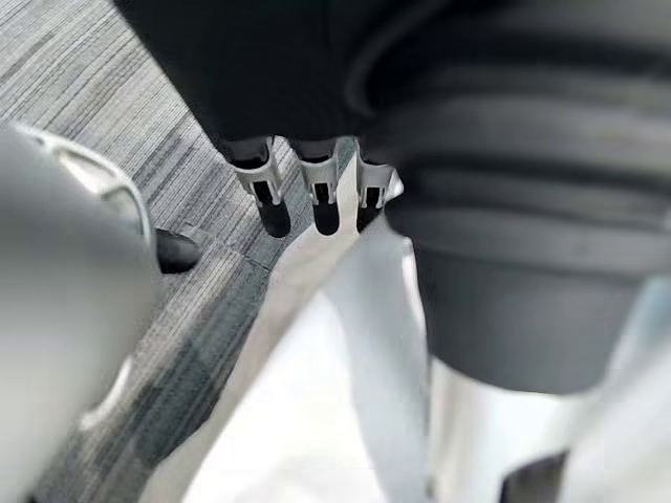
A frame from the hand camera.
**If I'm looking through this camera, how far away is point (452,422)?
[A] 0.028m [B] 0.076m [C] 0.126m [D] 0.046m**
[B]

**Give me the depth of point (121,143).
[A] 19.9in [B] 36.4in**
[A]

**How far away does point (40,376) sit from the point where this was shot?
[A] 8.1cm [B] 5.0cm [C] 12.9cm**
[C]

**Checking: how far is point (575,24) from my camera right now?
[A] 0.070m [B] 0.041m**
[B]

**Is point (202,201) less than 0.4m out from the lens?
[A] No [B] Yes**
[A]

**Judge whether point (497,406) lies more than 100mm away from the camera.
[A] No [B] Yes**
[A]

